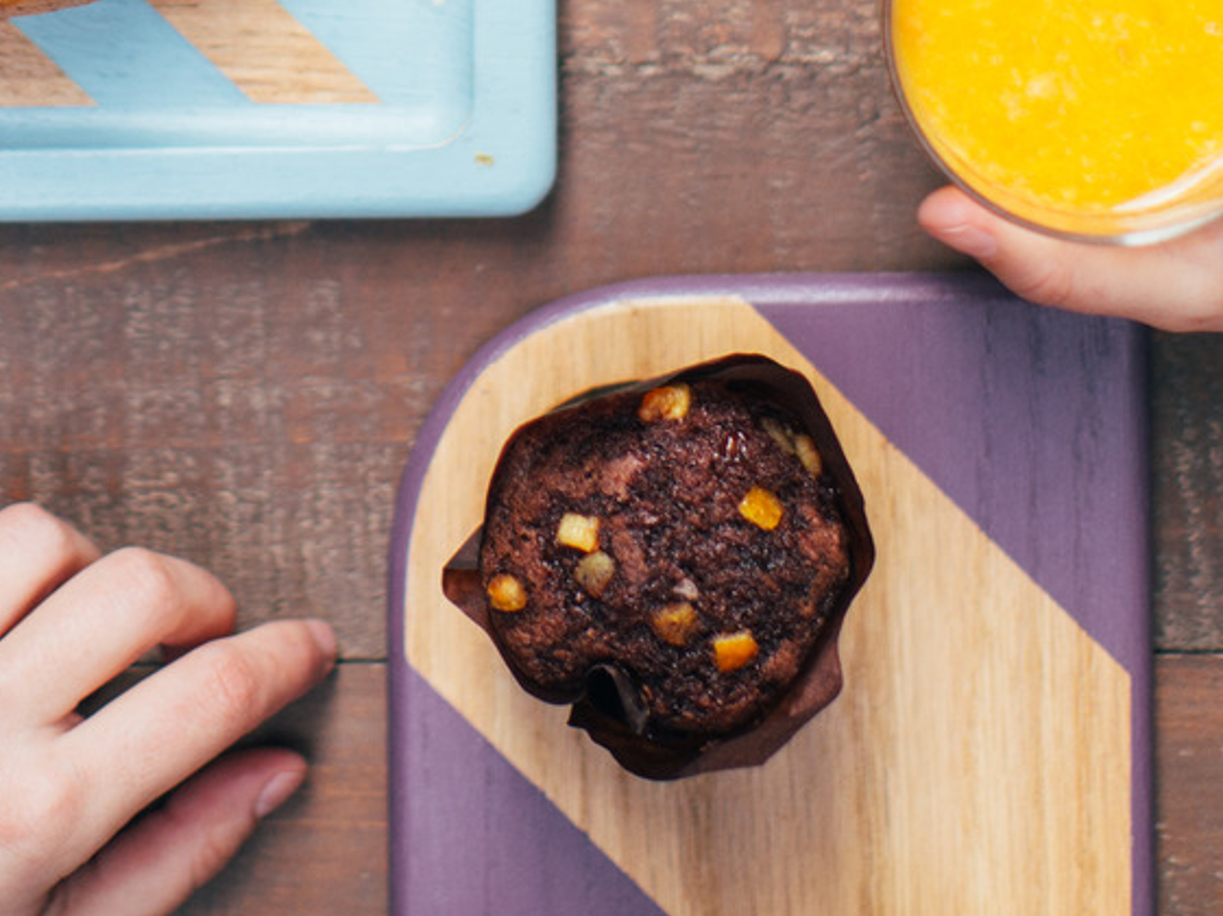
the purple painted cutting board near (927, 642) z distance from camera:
33.1cm.
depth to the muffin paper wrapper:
30.1cm.
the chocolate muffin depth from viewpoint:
29.6cm.
